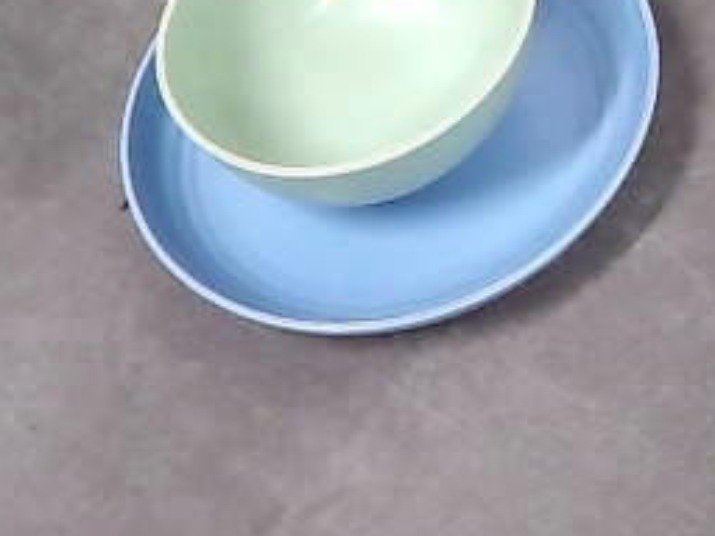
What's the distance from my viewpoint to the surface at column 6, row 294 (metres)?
about 0.489 m
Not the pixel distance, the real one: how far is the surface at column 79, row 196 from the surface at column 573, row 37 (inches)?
about 7.9 in
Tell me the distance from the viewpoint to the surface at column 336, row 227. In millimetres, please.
about 461 mm
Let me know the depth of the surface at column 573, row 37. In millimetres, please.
about 468 mm
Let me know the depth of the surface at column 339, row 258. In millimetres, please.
about 454 mm
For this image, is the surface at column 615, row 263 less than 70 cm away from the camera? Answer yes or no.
yes
